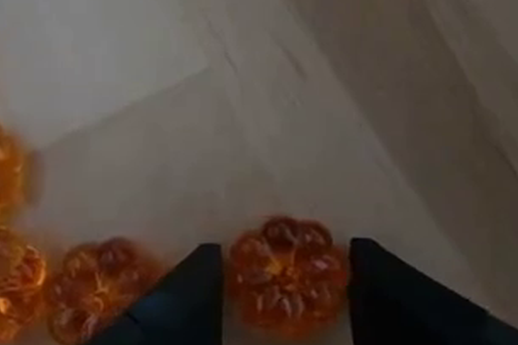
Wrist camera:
* **the orange trinket at (286, 277) width:** 2.2 centimeters
* **lens-to-orange trinket at (286, 277) distance:** 10.3 centimeters
